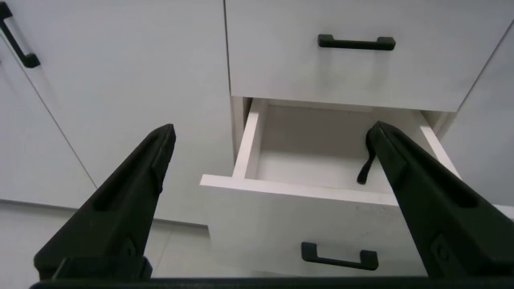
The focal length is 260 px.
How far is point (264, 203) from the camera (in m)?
0.317
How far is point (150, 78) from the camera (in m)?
0.434
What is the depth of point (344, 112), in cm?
66.6
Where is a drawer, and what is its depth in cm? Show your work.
Position in the image: (446, 32)
Opposite edges: (229, 55), (490, 55)
Size in the image = 490 - 229 = 261 px
Actual size ≈ 36.2 cm
Depth = focal length × actual size / size in the image = 260 × 36.2 / 261 = 36.1 cm
